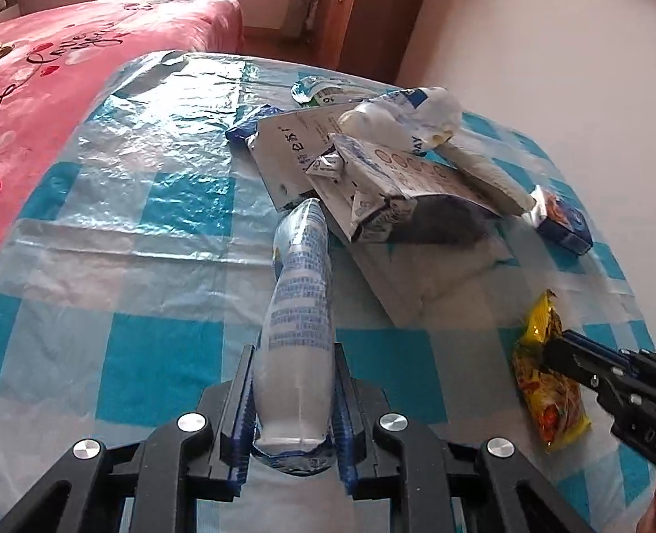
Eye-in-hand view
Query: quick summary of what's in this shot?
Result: A black gripper has its jaws around a white and blue packet over a checked tablecloth, with crumpled wrappers and cardboard behind it and another black gripper at a yellow packet on the right.
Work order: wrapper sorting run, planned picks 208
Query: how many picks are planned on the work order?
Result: 208 picks
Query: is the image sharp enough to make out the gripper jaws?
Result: Yes, the black jaws and their silver screws are clear enough to see.
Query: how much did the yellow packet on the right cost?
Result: Can't tell, the photo doesn't show what was paid for it.
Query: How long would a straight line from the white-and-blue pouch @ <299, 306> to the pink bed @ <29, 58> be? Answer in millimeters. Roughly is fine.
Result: about 996 millimetres
